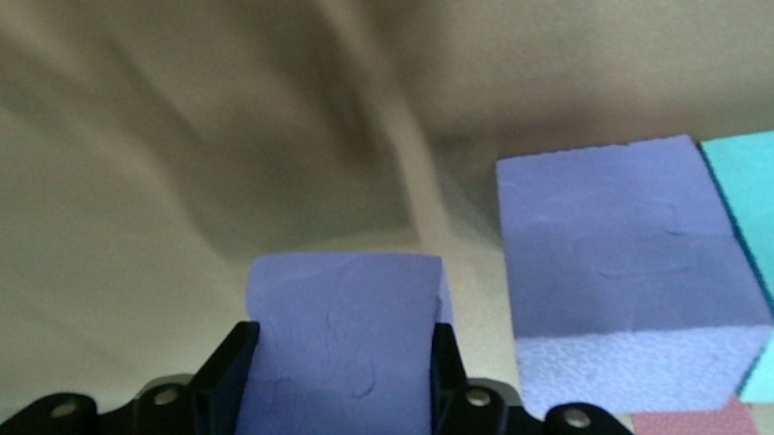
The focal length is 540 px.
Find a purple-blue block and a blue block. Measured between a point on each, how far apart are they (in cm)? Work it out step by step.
Purple-blue block: at (642, 315), depth: about 13.0 cm
Blue block: at (762, 171), depth: about 15.1 cm
Gap in the image plane: about 5.6 cm
Depth gap = 15.1 - 13.0 = 2.1 cm
Total distance = sqrt(gap in the image plane^2 + depth gap^2) = sqrt(5.6^2 + 2.1^2) = 6.0 cm
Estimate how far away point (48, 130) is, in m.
0.175
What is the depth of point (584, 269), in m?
0.142
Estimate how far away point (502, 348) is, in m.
0.278
